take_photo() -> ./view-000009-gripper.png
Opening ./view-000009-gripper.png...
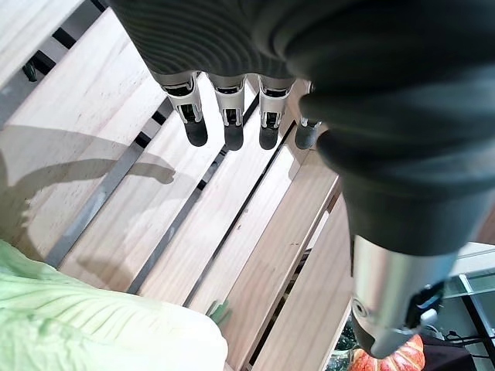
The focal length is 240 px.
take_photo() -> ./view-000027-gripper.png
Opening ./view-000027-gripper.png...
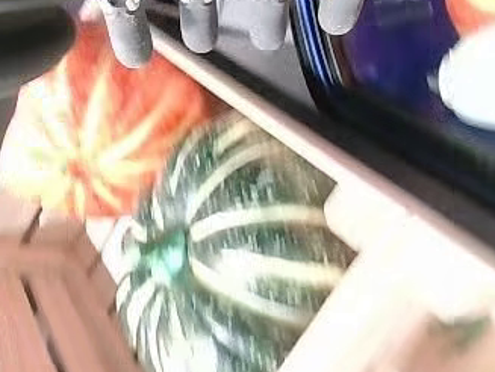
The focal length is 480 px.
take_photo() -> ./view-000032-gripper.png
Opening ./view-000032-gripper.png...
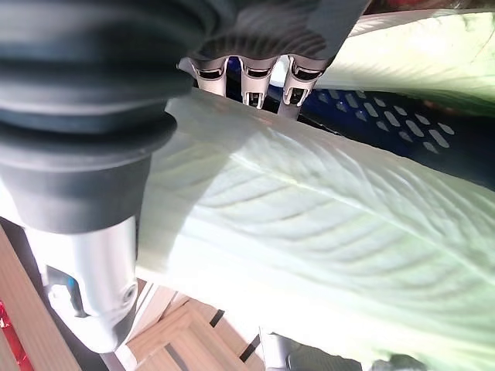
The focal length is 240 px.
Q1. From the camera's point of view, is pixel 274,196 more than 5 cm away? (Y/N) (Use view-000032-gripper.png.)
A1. Y.

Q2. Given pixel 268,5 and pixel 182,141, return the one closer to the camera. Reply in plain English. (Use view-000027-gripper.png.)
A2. Of pixel 268,5 and pixel 182,141, the one in front from the camera's view is pixel 268,5.

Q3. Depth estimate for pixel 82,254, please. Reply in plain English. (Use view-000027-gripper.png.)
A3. The estimated depth of pixel 82,254 from the camera is 66.4 cm.

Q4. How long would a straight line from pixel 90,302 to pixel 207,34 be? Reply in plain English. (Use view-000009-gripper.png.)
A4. Going straight from pixel 90,302 to pixel 207,34 covers 16.9 cm.

